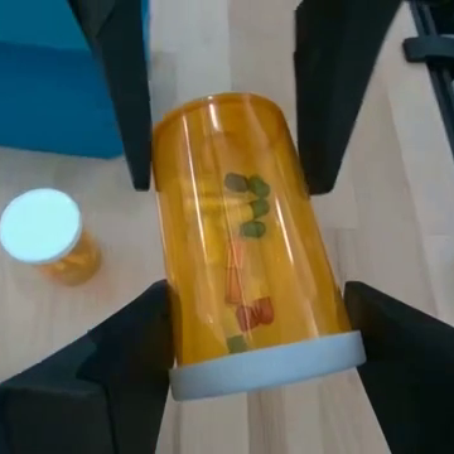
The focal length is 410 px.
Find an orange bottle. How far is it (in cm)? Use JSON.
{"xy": [249, 252], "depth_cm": 8.7}
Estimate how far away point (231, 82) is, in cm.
35.9
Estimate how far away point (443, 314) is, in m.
0.29
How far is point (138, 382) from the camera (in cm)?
7.4
